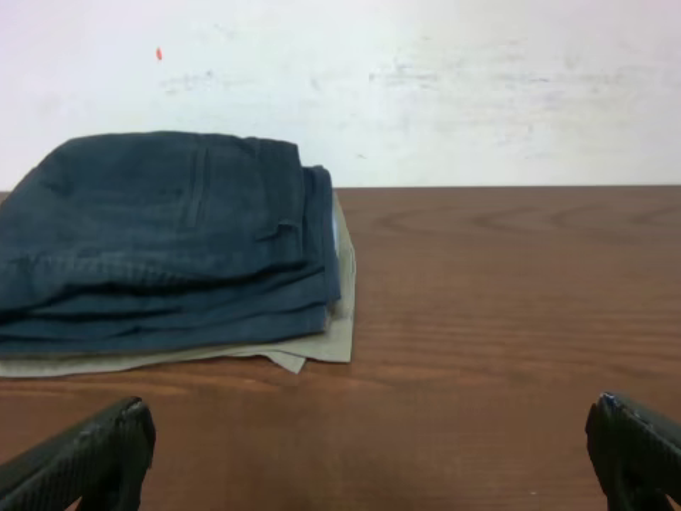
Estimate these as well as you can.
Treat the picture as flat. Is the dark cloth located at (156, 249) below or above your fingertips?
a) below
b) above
b
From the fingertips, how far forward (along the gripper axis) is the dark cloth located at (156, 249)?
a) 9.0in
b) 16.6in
a
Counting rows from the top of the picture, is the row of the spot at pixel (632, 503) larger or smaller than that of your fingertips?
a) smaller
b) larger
b
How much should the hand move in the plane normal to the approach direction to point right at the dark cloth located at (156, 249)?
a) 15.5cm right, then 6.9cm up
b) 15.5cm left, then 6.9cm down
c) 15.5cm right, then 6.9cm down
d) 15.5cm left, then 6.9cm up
b
